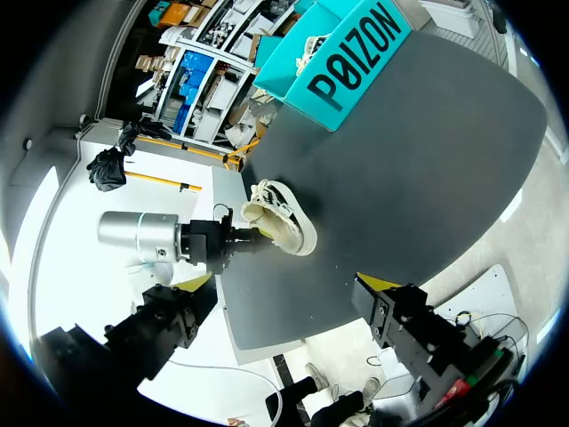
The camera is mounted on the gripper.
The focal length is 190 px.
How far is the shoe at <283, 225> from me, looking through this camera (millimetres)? Estimated at 402 mm.
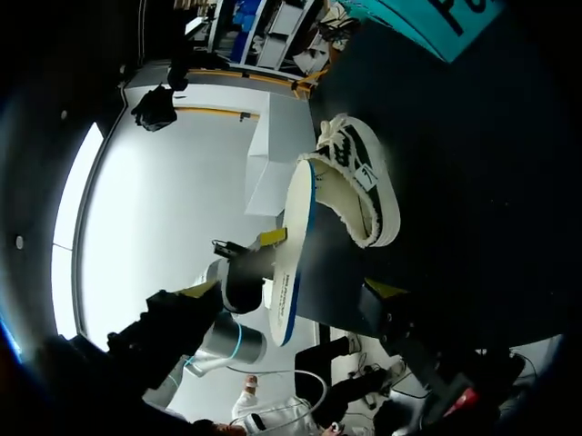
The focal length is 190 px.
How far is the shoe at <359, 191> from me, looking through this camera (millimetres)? Estimated at 245 mm.
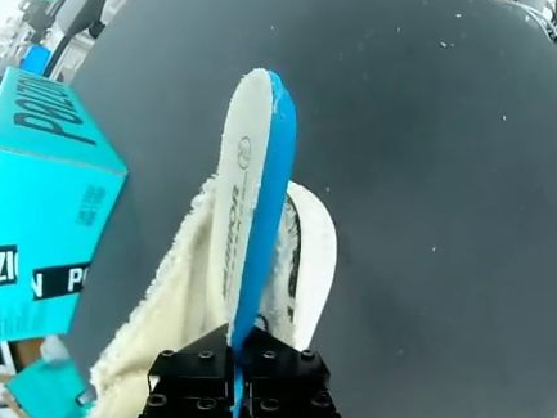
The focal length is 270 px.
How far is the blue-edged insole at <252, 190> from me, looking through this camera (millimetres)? Estimated at 87 mm.
